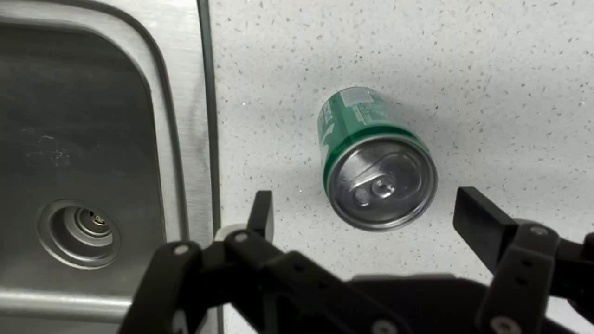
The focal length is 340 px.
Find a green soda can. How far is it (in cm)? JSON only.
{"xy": [378, 166], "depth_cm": 17.0}
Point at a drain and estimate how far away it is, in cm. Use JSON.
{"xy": [79, 234], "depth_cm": 49.0}
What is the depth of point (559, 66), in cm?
24.4
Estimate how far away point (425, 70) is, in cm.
24.8
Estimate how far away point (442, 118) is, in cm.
26.3
